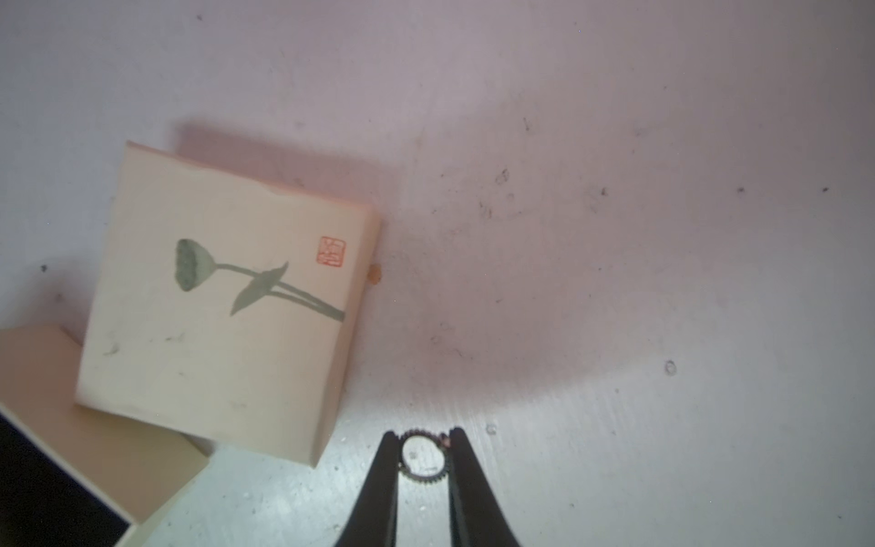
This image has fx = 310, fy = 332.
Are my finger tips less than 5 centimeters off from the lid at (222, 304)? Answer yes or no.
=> no
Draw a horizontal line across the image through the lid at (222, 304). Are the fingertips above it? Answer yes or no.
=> no
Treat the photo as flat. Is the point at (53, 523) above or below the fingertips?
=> below
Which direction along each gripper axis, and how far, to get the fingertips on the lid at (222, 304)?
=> left by 7.1 centimeters / up by 3.2 centimeters / forward by 2.7 centimeters
